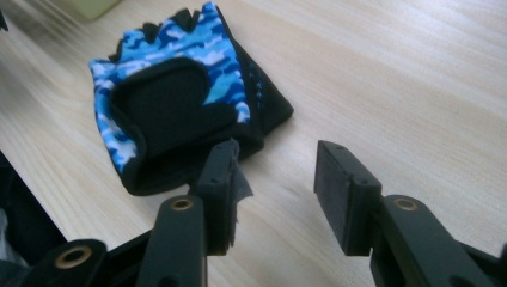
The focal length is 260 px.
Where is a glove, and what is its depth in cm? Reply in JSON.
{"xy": [187, 96], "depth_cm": 14.1}
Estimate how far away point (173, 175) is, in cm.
11.6
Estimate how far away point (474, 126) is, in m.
0.132
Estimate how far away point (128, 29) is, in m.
0.204
